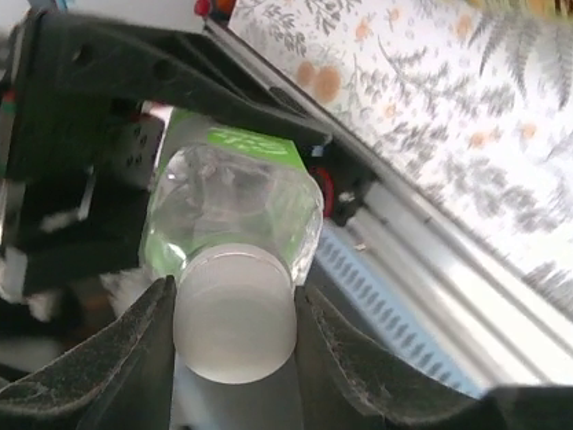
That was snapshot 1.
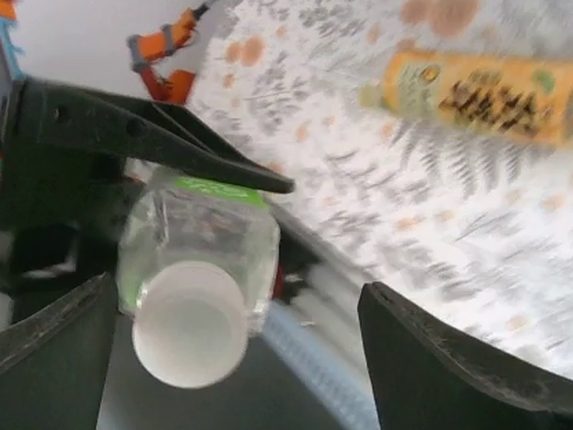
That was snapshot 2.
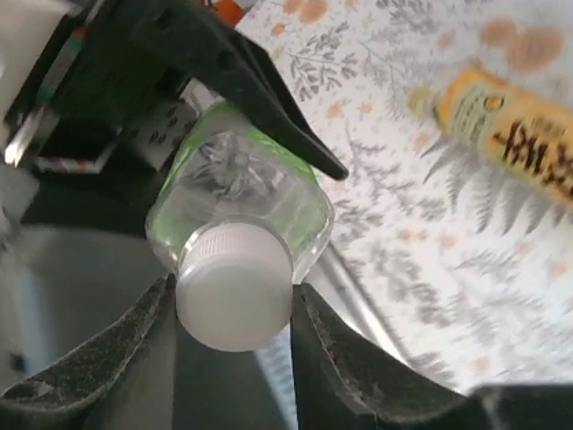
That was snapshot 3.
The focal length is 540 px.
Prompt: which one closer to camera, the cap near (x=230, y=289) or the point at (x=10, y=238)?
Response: cap near (x=230, y=289)

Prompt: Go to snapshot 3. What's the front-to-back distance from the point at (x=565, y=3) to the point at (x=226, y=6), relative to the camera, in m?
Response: 0.310

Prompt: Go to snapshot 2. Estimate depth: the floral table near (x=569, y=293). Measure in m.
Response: 0.411

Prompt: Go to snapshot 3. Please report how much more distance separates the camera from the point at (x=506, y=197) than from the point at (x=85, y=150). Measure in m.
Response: 0.242

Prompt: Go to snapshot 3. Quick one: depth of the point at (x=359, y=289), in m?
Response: 0.524

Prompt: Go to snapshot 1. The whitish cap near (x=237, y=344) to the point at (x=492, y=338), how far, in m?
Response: 0.347

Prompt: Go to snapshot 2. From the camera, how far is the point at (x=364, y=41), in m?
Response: 0.577

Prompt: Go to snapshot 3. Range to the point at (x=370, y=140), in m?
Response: 0.571

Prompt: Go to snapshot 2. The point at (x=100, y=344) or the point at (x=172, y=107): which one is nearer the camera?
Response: point at (x=100, y=344)

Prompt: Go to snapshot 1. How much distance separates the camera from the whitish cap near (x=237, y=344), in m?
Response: 0.139

